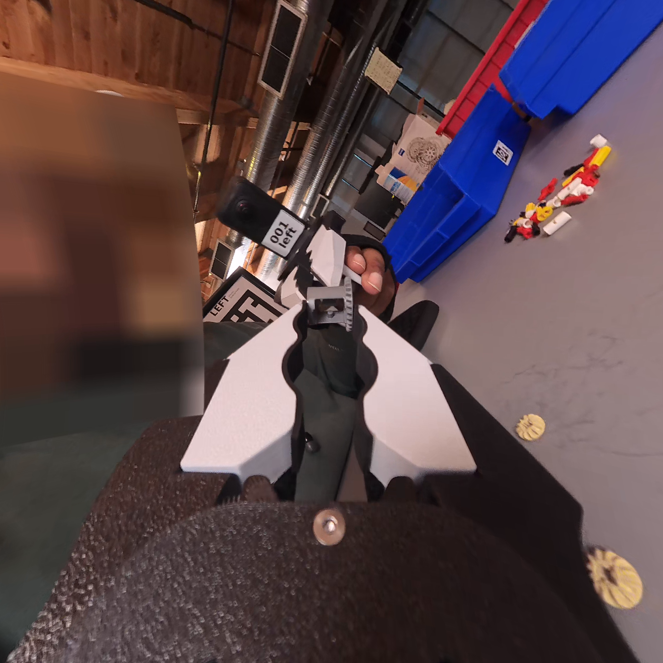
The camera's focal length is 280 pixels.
If I'm looking through this camera, how far away is the stiff grey housing seen at (329, 305) in cm? A rough figure will do. Leave out the unit. Answer: 14
Is the spot at (270, 89) or is the spot at (323, 628) the farther one from the camera? Answer: spot at (270, 89)
How far from the stiff grey housing seen at (329, 305) is the spot at (236, 495) in cm? A rough figure will do. Leave out the unit. Answer: 9
quick q: the spot at (236, 495) under 2.8 cm from the cam? Answer: nope
the depth at the spot at (47, 526) in cm? A rough figure will do. Leave out the unit. Answer: 20
Ranking the spot at (500, 269) and the spot at (540, 155) by distance from the camera, which comes out farther? Answer: spot at (540, 155)
